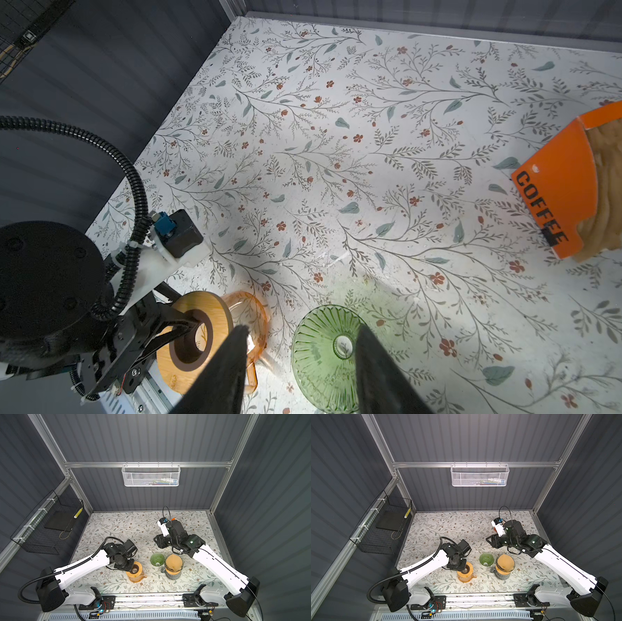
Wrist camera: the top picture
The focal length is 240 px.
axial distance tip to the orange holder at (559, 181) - 17 centimetres.
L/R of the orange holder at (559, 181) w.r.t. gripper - Right.
